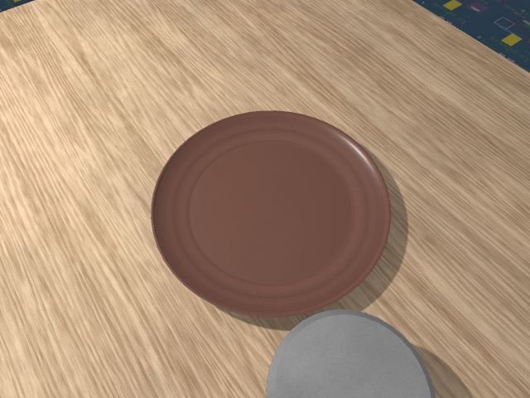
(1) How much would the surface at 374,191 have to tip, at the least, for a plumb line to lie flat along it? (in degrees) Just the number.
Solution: 65
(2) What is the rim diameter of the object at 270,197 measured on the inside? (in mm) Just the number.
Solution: 166
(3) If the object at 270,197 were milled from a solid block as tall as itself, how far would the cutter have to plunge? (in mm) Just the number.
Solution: 11
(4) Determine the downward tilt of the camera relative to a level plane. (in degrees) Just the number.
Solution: 58
